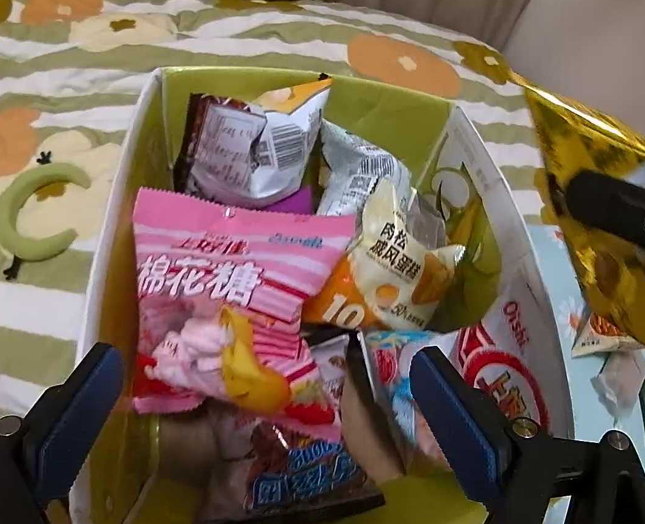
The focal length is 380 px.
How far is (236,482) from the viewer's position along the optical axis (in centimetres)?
18.0

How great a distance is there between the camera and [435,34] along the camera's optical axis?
1031 mm

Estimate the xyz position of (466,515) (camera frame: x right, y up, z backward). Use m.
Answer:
(0.090, -0.147, -0.173)

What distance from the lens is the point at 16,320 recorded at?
1.294 feet

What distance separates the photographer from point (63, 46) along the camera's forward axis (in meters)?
0.60

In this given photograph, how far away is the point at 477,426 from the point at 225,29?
951 millimetres

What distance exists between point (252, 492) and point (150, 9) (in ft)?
3.50

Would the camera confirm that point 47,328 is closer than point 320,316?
No

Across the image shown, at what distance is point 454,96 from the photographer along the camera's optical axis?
2.714 ft

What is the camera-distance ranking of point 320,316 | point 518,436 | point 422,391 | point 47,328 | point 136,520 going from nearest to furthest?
1. point 518,436
2. point 422,391
3. point 136,520
4. point 320,316
5. point 47,328

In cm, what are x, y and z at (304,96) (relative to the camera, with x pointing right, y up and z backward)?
(-0.9, 10.9, -23.4)

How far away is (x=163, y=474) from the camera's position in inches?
8.02

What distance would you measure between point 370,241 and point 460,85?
0.82 m

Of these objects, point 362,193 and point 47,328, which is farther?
point 47,328

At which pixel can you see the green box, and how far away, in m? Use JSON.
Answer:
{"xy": [398, 109], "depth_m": 0.291}

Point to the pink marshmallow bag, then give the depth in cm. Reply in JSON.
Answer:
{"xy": [226, 312], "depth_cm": 14.9}

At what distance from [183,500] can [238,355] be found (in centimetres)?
12.5

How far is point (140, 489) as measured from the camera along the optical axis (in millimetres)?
174

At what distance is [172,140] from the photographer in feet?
0.86
